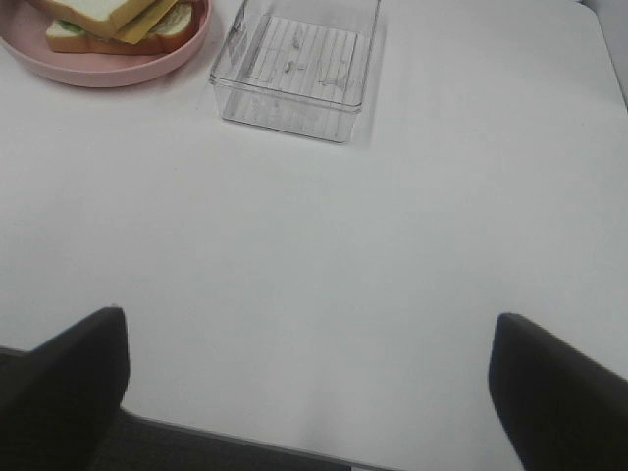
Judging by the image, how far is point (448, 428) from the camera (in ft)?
1.038

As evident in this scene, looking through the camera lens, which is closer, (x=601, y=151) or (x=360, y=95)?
(x=360, y=95)

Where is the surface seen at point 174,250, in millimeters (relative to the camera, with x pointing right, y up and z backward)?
(-104, -24, -367)

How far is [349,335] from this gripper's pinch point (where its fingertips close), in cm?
23.1

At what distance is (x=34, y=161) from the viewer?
399 millimetres

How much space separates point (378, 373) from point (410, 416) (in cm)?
3.3

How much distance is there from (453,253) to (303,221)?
122 millimetres

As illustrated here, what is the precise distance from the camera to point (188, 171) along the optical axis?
0.410 meters

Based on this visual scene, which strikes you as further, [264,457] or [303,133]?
[303,133]

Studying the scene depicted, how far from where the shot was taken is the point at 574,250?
0.405 metres

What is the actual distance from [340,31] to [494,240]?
0.939 feet

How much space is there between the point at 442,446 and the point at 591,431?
0.252 metres

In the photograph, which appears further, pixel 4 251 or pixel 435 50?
pixel 435 50

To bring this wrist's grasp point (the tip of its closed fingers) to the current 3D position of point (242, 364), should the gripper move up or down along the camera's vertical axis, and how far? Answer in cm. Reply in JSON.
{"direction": "down", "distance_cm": 6.6}

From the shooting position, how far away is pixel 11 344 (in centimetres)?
31.7

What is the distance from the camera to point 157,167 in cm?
40.9

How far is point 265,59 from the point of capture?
0.500 meters

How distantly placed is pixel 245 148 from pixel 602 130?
1.157 feet

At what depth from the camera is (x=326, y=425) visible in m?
0.310

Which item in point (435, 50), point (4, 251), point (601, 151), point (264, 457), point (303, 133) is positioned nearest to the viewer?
point (264, 457)

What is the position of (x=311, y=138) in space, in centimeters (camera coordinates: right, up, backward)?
(-0.2, 7.2, -44.5)

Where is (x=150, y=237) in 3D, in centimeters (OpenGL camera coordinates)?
(-12.3, -1.5, -37.1)

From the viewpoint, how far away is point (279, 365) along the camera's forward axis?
1.074 feet

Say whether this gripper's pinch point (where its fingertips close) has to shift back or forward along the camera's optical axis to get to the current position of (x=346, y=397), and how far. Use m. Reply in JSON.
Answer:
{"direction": "forward", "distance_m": 0.200}

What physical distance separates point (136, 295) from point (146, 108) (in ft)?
0.607

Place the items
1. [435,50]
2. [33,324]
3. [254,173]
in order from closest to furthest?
[33,324] → [254,173] → [435,50]

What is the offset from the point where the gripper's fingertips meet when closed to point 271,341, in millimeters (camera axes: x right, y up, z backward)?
(-29, -53, -215)
